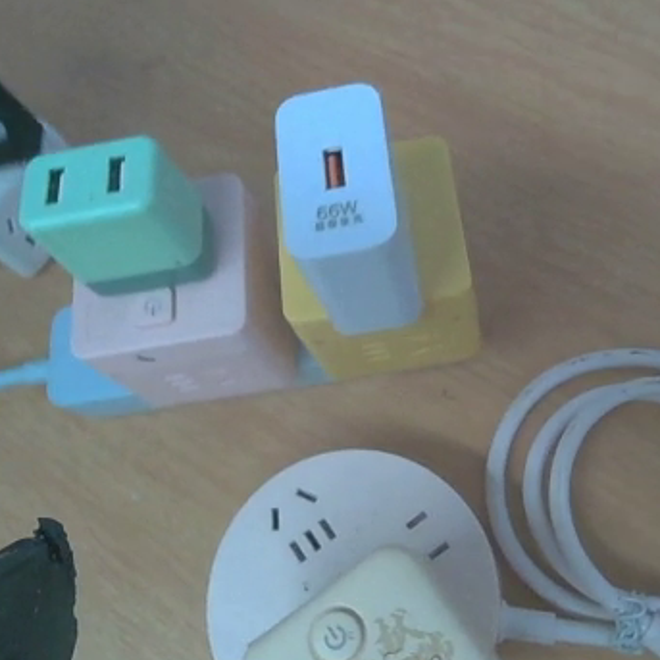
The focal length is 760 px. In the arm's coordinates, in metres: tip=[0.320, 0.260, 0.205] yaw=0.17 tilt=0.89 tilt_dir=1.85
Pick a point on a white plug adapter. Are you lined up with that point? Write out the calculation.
White plug adapter: at (339, 507)
Spot straight below the gripper: (459, 623)
Gap right in the image: about -0.045 m
Gap up in the image: about 0.041 m
Image right, in the arm's axes = (cos(yaw), sin(yaw)) = (cos(0.17), sin(0.17)) = (0.986, 0.169)
Image up, in the arm's axes = (-sin(yaw), cos(yaw)) = (-0.169, 0.986)
Move = gap right * image right + gap up * image up = -0.045 * (0.986, 0.169) + 0.041 * (-0.169, 0.986) = (-0.051, 0.033) m
Target = tip + move = (0.320, 0.260) + (-0.051, 0.033) = (0.269, 0.293) m
Distance to move = sqrt((-0.051)^2 + 0.033^2) = 0.061 m
Lined up (within 0.02 m)? 0.061 >= 0.02, so no
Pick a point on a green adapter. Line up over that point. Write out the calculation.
Green adapter: at (118, 216)
Spot straight below the gripper: (459, 623)
Gap right in the image: about -0.085 m
Gap up in the image: about 0.100 m
Image right, in the arm's axes = (cos(yaw), sin(yaw)) = (cos(0.17), sin(0.17)) = (0.986, 0.169)
Image up, in the arm's axes = (-sin(yaw), cos(yaw)) = (-0.169, 0.986)
Move = gap right * image right + gap up * image up = -0.085 * (0.986, 0.169) + 0.100 * (-0.169, 0.986) = (-0.101, 0.084) m
Target = tip + move = (0.320, 0.260) + (-0.101, 0.084) = (0.219, 0.344) m
Distance to move = sqrt((-0.101)^2 + 0.084^2) = 0.131 m
Already lined up (within 0.02 m)? 0.131 >= 0.02, so no
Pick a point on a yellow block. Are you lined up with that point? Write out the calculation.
Yellow block: at (443, 337)
Spot straight below the gripper: (459, 623)
Gap right in the image: about -0.004 m
Gap up in the image: about 0.092 m
Image right, in the arm's axes = (cos(yaw), sin(yaw)) = (cos(0.17), sin(0.17)) = (0.986, 0.169)
Image up, in the arm's axes = (-sin(yaw), cos(yaw)) = (-0.169, 0.986)
Move = gap right * image right + gap up * image up = -0.004 * (0.986, 0.169) + 0.092 * (-0.169, 0.986) = (-0.019, 0.090) m
Target = tip + move = (0.320, 0.260) + (-0.019, 0.090) = (0.301, 0.350) m
Distance to move = sqrt((-0.019)^2 + 0.090^2) = 0.092 m
Lined up (within 0.02 m)? 0.092 >= 0.02, so no
